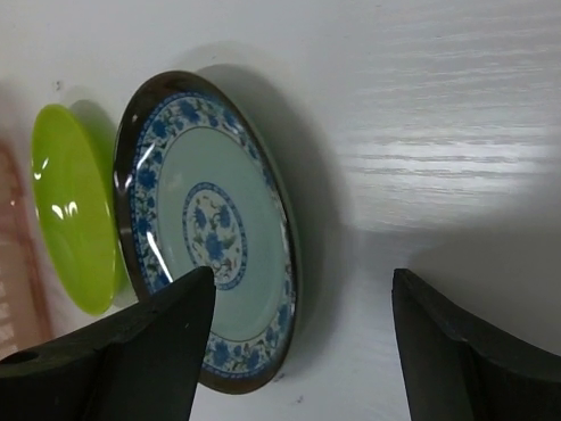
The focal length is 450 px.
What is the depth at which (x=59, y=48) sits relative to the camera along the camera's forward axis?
1.077ft

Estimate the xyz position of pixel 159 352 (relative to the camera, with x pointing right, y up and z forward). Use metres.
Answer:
(-0.027, -0.032, 0.101)

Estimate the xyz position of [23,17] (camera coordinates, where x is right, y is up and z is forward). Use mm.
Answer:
(-202, 152, 371)

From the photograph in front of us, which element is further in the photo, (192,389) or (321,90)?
(321,90)

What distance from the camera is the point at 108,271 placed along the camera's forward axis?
0.32 m

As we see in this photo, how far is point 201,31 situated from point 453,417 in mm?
182

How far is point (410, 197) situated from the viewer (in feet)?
0.45

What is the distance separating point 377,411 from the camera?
16.5cm

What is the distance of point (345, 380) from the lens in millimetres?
175

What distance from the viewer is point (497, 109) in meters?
0.11

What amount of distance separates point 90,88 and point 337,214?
216 millimetres

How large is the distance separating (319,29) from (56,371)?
5.11 inches

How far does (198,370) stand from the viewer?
5.20 inches

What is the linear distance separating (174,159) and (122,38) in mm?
81

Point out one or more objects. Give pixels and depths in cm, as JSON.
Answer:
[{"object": "patterned plate", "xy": [213, 234], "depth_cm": 22.0}, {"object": "green plate", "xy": [76, 211], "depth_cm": 35.1}]

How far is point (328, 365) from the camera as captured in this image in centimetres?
18.1

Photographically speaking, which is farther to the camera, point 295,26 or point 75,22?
point 75,22

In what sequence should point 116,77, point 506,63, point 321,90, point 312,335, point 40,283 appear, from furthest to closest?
1. point 40,283
2. point 116,77
3. point 312,335
4. point 321,90
5. point 506,63
